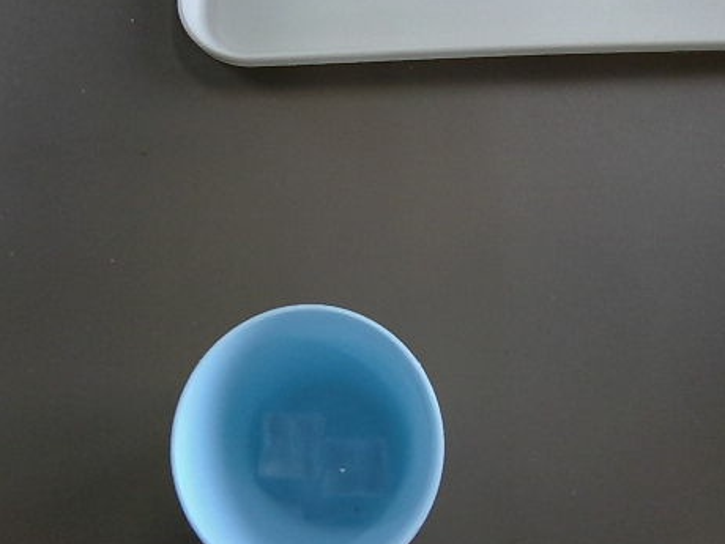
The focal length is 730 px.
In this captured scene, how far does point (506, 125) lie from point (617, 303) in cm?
8.8

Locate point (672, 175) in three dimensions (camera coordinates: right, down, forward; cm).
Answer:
(12.9, -4.0, 30.8)

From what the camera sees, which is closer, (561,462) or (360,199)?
(561,462)

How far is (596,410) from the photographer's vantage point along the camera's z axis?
0.285 m

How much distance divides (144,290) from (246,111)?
0.091 meters

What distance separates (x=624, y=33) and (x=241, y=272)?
198 mm

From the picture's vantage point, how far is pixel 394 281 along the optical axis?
0.985ft

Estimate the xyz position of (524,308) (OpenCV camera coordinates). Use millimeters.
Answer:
(64, 14, 296)

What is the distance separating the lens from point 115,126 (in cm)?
32.1

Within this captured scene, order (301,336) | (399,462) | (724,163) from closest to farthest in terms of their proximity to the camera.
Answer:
(301,336) → (399,462) → (724,163)

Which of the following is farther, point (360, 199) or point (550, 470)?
point (360, 199)

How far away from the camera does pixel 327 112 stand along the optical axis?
0.320 meters

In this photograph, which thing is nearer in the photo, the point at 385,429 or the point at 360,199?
the point at 385,429

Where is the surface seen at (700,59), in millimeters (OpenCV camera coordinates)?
(147, -93, 321)

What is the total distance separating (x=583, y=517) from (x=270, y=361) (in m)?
0.132

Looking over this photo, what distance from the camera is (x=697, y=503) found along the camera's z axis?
0.905 feet

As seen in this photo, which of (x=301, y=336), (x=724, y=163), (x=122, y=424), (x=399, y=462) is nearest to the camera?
(x=301, y=336)

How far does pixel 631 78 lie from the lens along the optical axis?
1.049 feet

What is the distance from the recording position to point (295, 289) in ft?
0.986

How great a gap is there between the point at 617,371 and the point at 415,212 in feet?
0.331

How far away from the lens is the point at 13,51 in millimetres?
333

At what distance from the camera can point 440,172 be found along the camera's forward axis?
1.022 ft

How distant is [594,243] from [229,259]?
151mm
